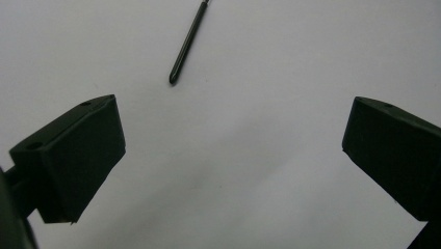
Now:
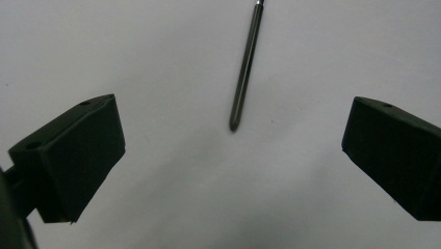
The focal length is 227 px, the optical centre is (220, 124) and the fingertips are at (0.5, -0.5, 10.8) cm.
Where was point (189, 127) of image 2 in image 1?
[134, 78]
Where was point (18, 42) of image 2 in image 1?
out of view
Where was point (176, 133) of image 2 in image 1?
[121, 82]
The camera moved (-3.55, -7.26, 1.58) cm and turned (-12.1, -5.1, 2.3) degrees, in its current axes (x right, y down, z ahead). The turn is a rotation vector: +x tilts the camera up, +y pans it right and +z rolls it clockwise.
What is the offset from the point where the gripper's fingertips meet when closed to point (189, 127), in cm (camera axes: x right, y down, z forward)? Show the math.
Match in image 1: (134, 78)
Lens distortion: small
With the camera's turn undone = (134, 78) rotated by (12.1, 5.1, -2.3) degrees = (149, 31)
Parallax in y = 31 - 127 = -96 px
Pixels from centre = 31 - 124 = -93 px
Depth = (focal length × move down - pixels from centre × move ahead) / parallax = (227 × (-7.26) - (-93) × 1.58) / (-96) = (-1648.02 - (-146.94)) / (-96) = -1501.08 / (-96) = 15.6 cm
Right of the camera = (x - centre x) × depth / focal length = (189 - 220) × 15.6 / 227 = -2.1 cm
Down from the camera = (y - centre y) × depth / focal length = (127 - 124) × 15.6 / 227 = 0.2 cm
From the fingertips = (right, down, depth) - fingertips = (-2.1, 0.2, 15.6) - (0.5, -0.5, 10.8) = (-2.6, 0.7, 4.8) cm
Would closing now pinch that exact spot? no
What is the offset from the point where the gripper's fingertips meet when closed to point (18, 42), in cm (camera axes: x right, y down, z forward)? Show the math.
Match in image 1: out of view, so can't triangulate
Depth ≈ 17.0 cm
Right of the camera ≈ -15.3 cm
Down from the camera ≈ -6.3 cm
From the fingertips = (right, down, depth) - fingertips = (-15.3, -6.3, 17.0) - (0.5, -0.5, 10.8) = (-15.8, -5.8, 6.2) cm
Would closing now pinch that exact spot? no
